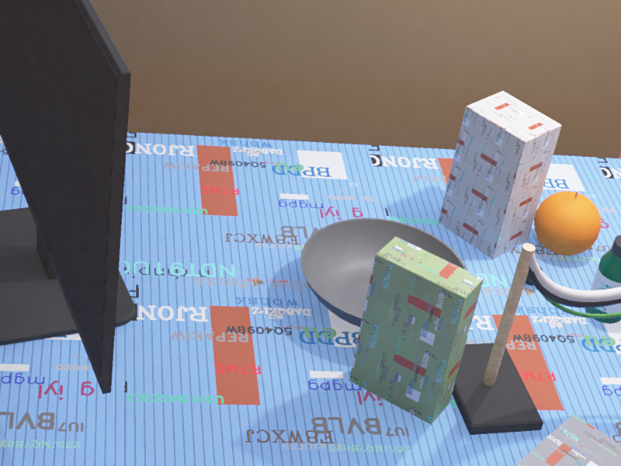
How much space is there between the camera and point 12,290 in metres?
1.36

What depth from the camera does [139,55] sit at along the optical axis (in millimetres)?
1742

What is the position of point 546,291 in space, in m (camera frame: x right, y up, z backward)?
(0.235, -0.058, -1.274)

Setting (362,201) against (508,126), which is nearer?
(508,126)

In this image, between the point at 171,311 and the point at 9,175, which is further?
the point at 9,175

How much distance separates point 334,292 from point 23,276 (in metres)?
0.34

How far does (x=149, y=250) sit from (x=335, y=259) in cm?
21.4

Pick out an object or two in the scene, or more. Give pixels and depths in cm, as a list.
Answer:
- box (414,328): 125.5 cm

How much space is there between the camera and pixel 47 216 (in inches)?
50.95

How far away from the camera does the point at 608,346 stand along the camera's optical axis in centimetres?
144.2

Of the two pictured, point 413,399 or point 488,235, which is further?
point 488,235

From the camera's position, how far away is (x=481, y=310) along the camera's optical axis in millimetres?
1464

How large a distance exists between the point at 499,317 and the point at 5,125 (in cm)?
60.0

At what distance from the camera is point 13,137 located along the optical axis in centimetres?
141.0

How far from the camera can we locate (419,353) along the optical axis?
49.83 inches

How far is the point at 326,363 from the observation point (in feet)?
4.45

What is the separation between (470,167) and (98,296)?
555mm

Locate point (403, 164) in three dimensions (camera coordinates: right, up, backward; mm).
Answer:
(122, 91, -1690)
